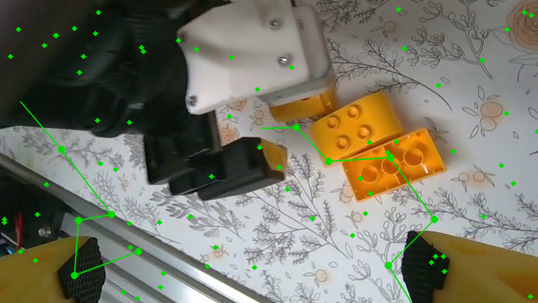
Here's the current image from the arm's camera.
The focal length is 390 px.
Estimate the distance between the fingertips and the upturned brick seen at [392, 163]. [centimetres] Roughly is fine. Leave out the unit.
20
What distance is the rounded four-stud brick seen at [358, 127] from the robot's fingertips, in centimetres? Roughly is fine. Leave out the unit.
19
